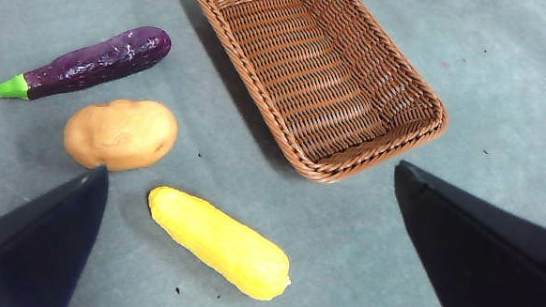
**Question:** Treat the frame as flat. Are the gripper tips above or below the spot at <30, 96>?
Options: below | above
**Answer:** below

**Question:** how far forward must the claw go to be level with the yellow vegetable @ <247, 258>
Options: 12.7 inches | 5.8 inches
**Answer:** 5.8 inches

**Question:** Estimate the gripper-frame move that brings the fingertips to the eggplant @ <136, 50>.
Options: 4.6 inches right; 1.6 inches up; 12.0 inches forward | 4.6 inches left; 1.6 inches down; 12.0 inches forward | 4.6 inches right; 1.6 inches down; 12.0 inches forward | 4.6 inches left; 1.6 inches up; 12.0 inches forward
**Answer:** 4.6 inches left; 1.6 inches down; 12.0 inches forward

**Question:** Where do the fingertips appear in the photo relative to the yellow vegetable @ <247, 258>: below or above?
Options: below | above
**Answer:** above

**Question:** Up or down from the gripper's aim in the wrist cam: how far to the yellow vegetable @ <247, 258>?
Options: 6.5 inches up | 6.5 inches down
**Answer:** 6.5 inches down

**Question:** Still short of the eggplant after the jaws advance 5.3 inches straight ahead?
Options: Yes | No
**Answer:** Yes

